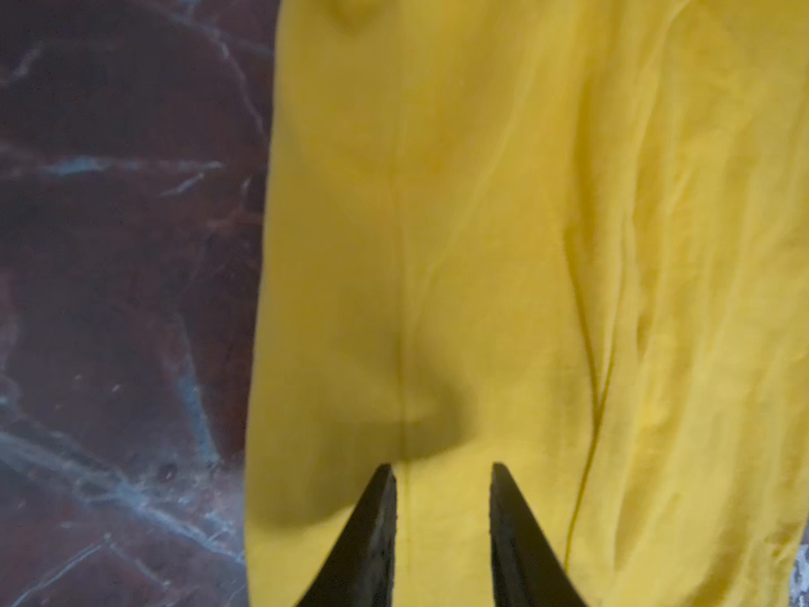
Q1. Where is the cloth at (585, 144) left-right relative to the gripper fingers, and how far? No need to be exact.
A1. 4 cm to the right

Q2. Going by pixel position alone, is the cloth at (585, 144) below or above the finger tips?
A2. Above

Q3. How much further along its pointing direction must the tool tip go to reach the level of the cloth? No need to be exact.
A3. Approx. 5 cm

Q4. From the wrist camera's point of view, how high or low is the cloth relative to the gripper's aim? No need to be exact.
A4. 7 cm up

